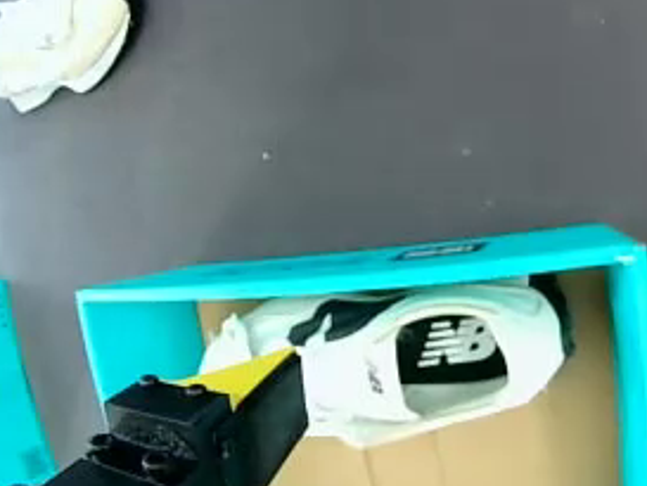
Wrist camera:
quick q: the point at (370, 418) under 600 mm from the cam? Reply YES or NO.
YES
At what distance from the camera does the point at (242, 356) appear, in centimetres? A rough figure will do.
36
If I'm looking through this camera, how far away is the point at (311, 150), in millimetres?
407
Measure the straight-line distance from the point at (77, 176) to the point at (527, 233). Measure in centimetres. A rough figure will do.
50
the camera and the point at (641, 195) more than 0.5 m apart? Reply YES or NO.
NO
